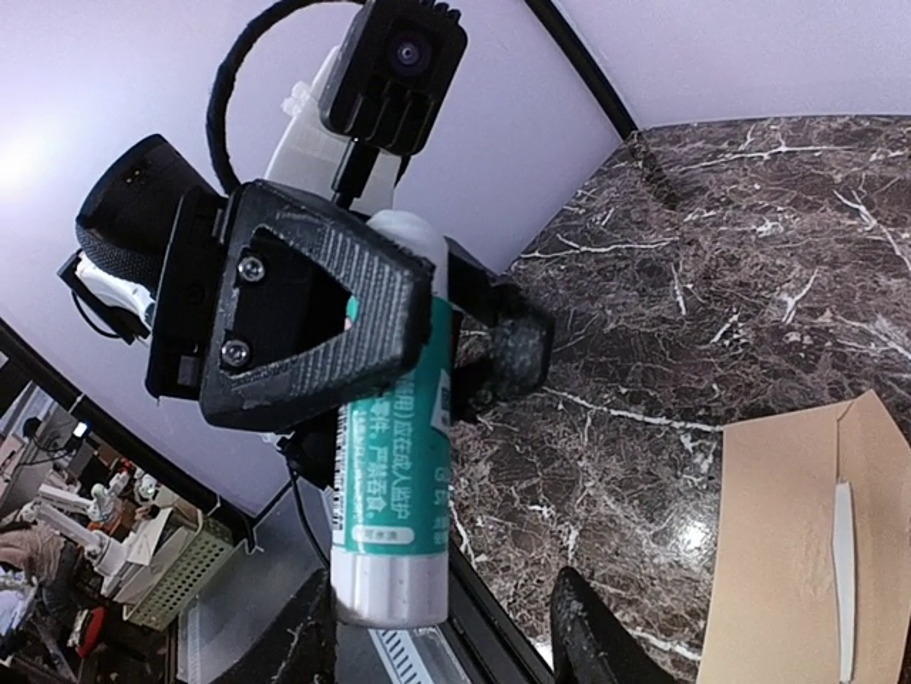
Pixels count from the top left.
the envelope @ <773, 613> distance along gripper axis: 66 mm.
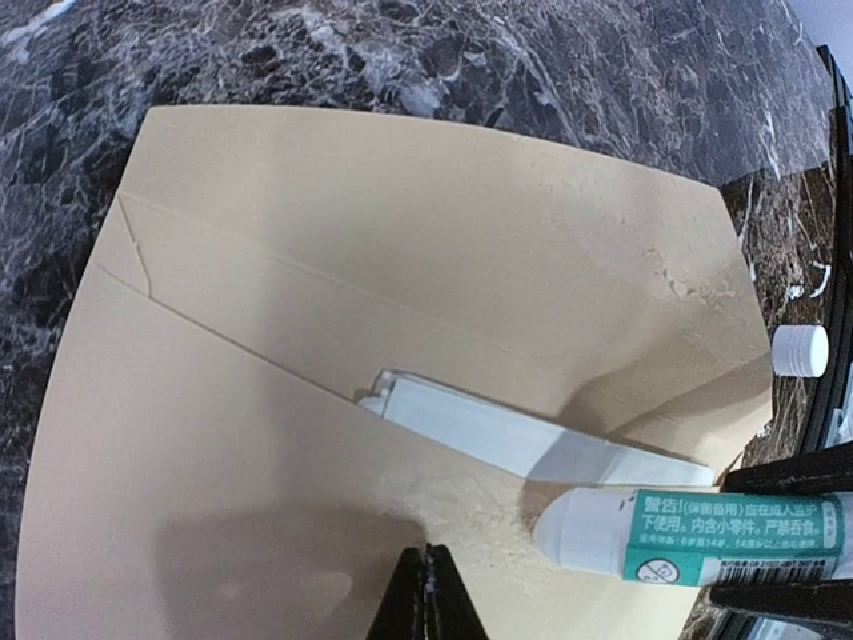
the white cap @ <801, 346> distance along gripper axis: 71 mm.
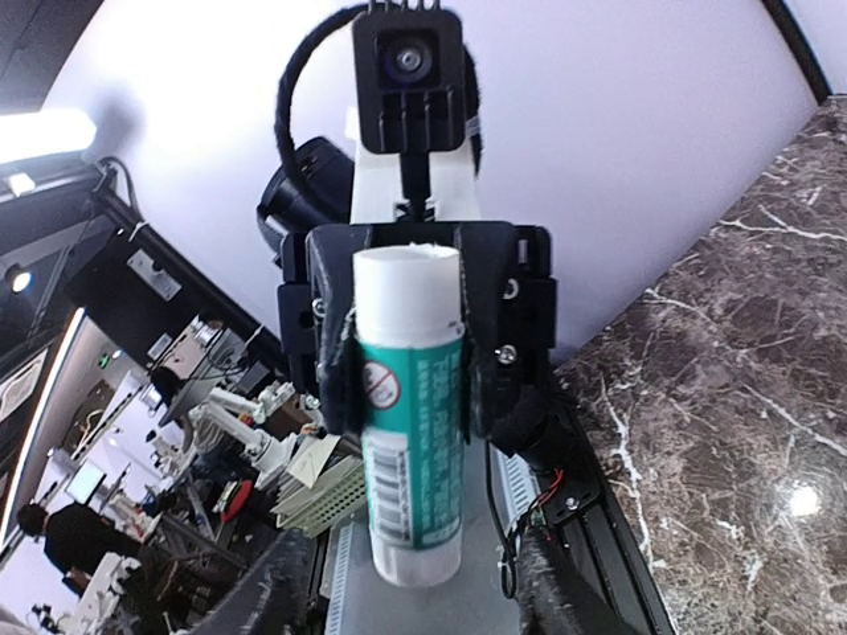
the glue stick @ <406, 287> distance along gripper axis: 15 mm.
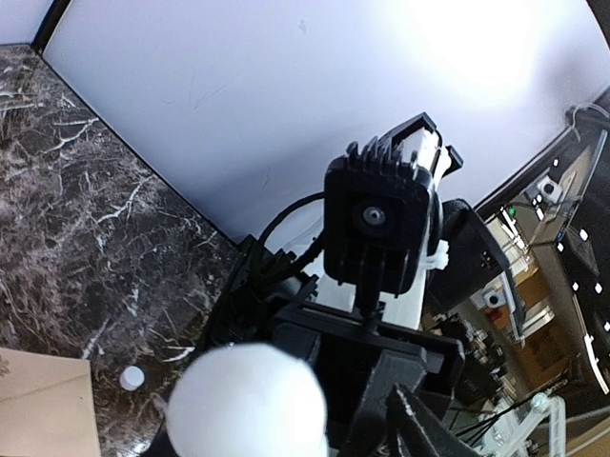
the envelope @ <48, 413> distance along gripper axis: 62 mm.
